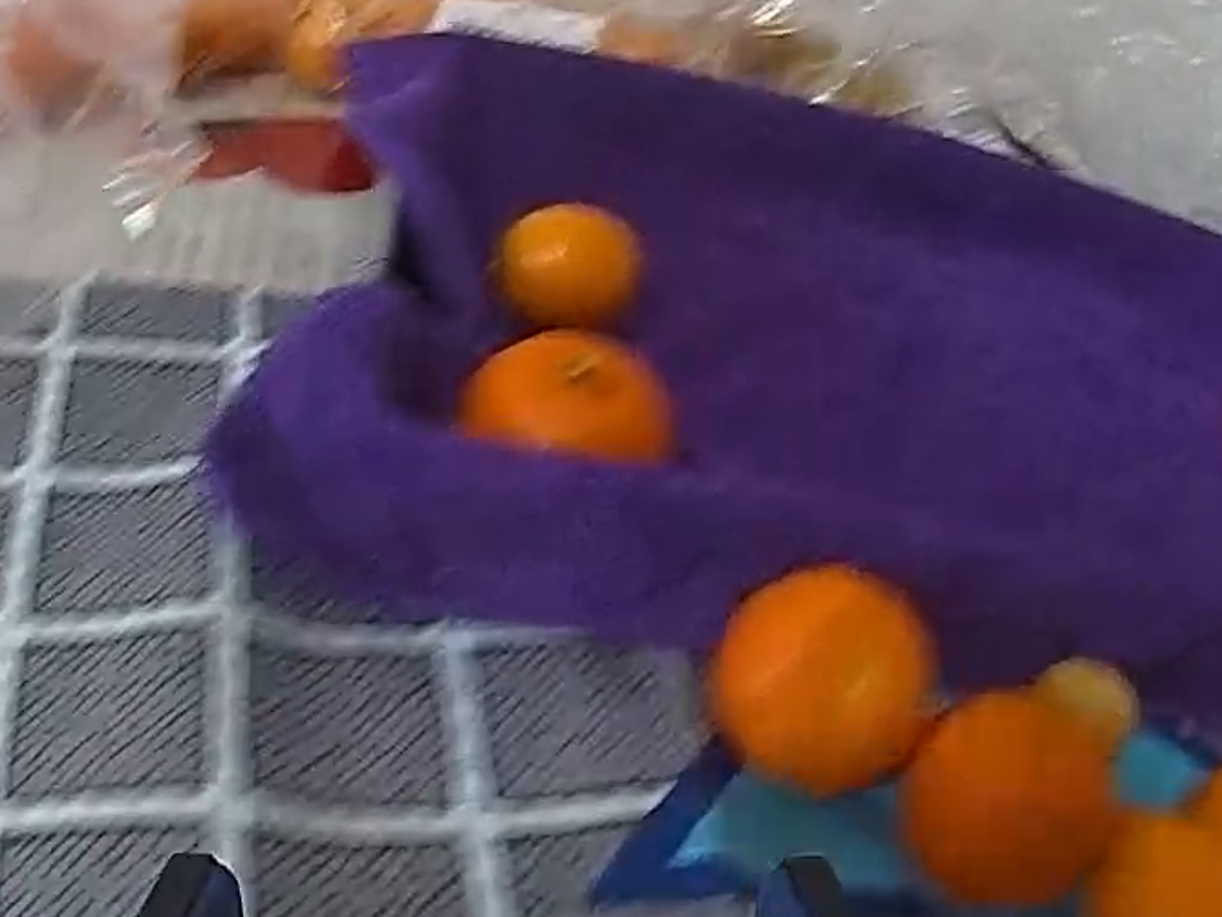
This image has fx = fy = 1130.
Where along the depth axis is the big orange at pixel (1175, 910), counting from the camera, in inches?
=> 6.5 in
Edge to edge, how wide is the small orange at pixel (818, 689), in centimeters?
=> 3.9 cm
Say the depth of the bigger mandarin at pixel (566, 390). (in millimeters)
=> 204 mm
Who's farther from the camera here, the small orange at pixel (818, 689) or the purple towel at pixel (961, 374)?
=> The purple towel
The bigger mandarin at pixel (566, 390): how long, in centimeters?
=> 3.8 cm
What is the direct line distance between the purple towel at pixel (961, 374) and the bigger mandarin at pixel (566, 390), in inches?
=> 5.8 in
